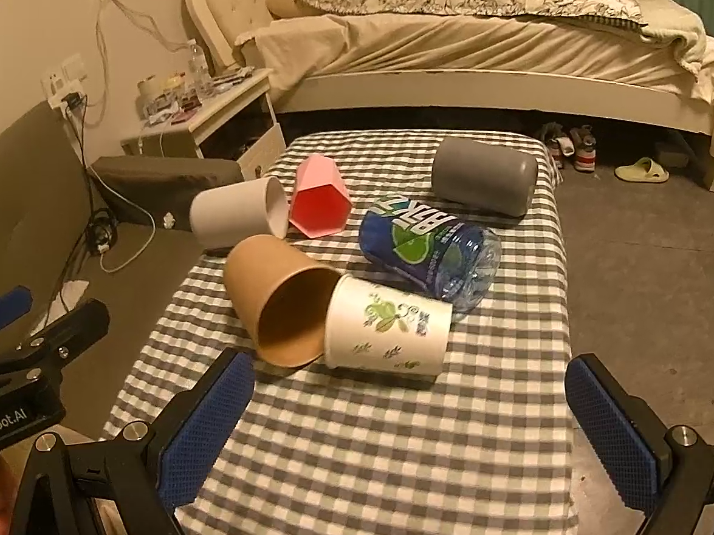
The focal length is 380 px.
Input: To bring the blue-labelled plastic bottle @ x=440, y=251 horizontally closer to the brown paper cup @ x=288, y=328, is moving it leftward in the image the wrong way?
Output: no
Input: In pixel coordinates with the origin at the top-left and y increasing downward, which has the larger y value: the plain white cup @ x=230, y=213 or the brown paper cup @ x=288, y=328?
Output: the brown paper cup
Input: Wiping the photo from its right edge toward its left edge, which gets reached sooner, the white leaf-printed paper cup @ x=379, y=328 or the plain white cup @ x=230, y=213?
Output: the white leaf-printed paper cup
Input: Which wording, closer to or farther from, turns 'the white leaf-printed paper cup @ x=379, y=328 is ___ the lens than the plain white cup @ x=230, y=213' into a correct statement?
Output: closer to
